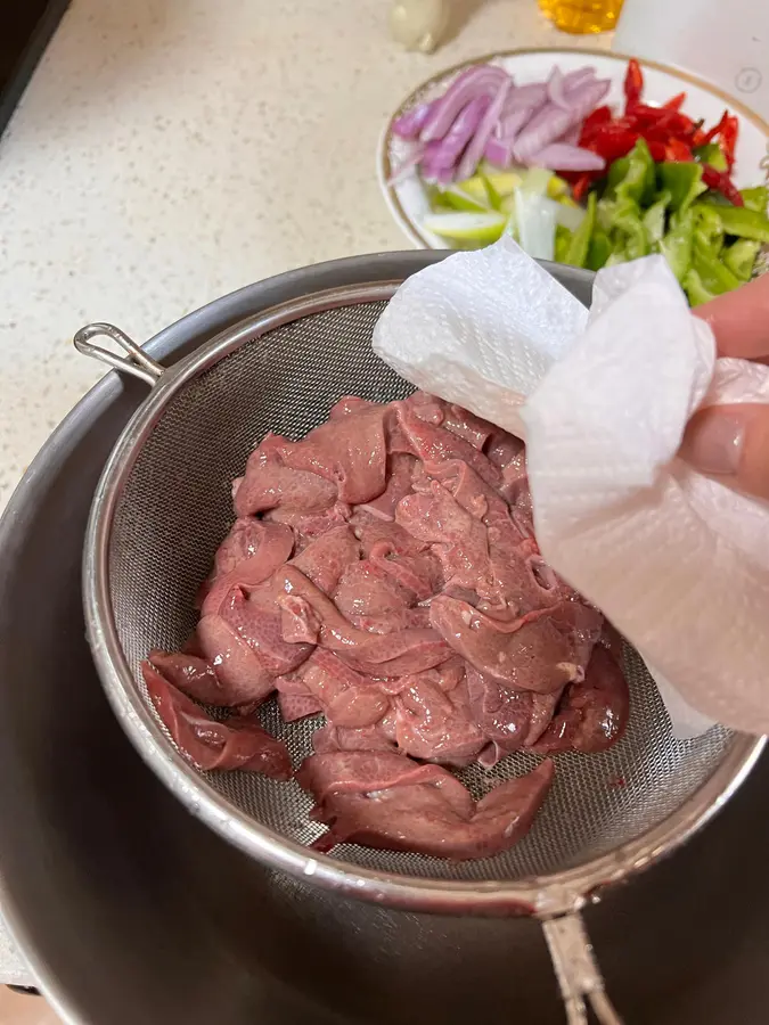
* **the strainer handle @ (114, 360) depth estimate (m):** 0.32
* **the point at (526, 6) z distance from camera (m):** 0.50
* **direct distance the point at (738, 415)–the strainer mesh @ (196, 525) (m):** 0.18
* **the strainer mesh observed depth (m):** 0.34
